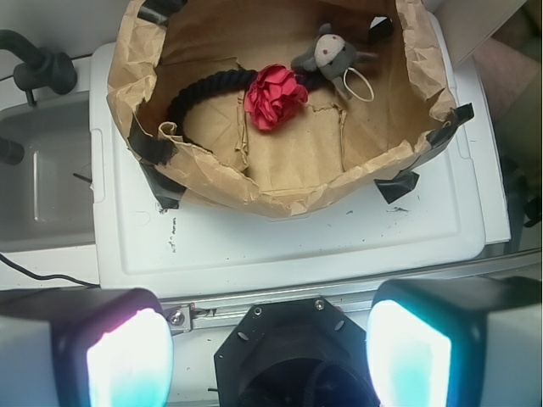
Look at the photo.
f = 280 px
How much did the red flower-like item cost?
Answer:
The photo can't tell its price.
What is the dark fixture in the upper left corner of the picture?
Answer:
It is a dark faucet beside a grey sink.
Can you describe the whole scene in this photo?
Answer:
An open brown paper bag or paper-lined container, with black tape around its edges, sits on a white surface and holds a few objects, including a small grey toy animal. A grey sink with a dark faucet is on the left. Dark gripper parts with bright glowing areas show along the bottom edge.
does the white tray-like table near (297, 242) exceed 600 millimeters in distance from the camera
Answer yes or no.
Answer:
No.
